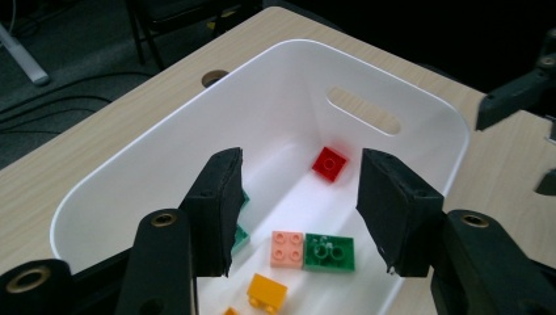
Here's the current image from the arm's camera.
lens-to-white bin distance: 32 cm
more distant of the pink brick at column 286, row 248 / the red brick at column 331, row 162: The red brick
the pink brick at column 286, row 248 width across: 3 cm
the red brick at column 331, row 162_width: 3 cm
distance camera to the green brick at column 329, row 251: 28 cm
